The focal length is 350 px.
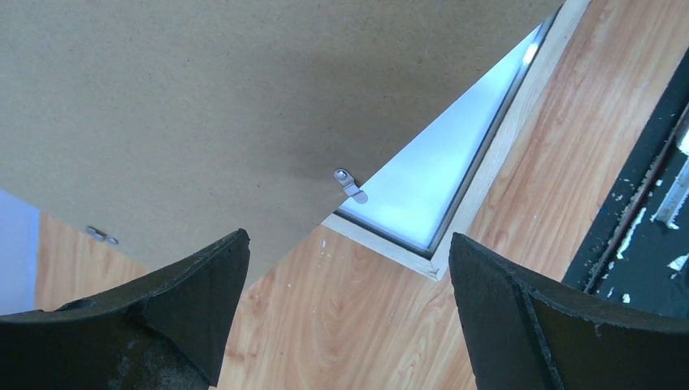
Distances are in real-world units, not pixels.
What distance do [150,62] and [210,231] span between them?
0.340 ft

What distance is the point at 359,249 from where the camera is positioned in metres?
0.358

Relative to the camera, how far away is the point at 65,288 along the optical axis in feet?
1.884

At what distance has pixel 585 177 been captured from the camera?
0.273m

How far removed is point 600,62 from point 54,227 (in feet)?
2.447

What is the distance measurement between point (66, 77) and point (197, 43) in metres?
0.078

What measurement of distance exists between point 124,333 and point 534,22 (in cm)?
14.3

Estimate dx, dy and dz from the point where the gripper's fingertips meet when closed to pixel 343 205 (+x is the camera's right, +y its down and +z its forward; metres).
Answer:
(-0.006, -0.010, 0.186)

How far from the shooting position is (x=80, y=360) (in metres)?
0.056

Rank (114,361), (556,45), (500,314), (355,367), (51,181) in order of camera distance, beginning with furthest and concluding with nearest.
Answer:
(355,367)
(556,45)
(51,181)
(500,314)
(114,361)

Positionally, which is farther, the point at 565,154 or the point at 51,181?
the point at 565,154

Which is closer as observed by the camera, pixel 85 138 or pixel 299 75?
pixel 299 75

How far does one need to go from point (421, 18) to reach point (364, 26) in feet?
0.067

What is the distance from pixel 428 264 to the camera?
0.310 meters

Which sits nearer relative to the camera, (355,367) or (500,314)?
(500,314)

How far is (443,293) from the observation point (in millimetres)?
331

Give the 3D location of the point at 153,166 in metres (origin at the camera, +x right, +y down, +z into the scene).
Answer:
(-0.109, -0.018, 0.194)

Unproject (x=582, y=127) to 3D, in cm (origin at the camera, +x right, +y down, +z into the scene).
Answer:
(17.9, -5.5, 26.9)

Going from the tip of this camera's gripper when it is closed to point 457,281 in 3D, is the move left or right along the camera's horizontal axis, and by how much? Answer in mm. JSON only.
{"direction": "right", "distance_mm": 43}

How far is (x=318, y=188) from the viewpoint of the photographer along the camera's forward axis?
7.13 inches

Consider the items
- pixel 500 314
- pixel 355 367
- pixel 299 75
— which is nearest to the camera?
pixel 500 314

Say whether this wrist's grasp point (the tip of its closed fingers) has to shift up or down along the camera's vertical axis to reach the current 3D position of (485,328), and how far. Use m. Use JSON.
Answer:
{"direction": "down", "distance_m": 0.024}

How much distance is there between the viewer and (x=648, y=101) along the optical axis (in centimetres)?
25.1

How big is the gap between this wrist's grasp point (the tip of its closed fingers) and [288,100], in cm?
6.6

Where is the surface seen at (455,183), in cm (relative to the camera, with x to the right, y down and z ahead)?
(8.9, -1.3, 30.0)

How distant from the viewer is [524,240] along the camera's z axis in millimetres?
297

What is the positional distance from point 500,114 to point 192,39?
225 millimetres
